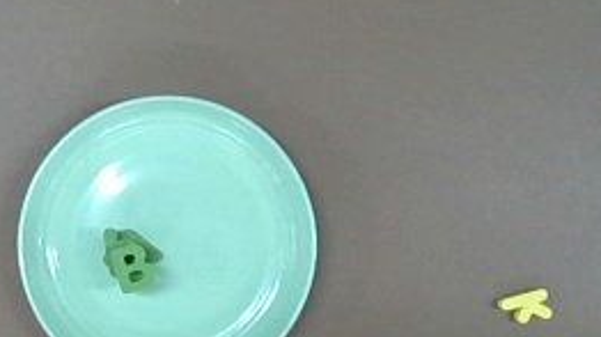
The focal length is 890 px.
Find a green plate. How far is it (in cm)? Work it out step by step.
Position in the image: (182, 173)
Edges: (19, 245), (315, 245)
Span in pixels = 315 - 19 = 296 px
Actual span ≈ 19.9 cm
Depth = focal length · actual span / span in pixels = 890 · 19.9 / 296 = 59.8 cm
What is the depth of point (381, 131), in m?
0.621
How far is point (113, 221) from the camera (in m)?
0.615
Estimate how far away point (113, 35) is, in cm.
60.8
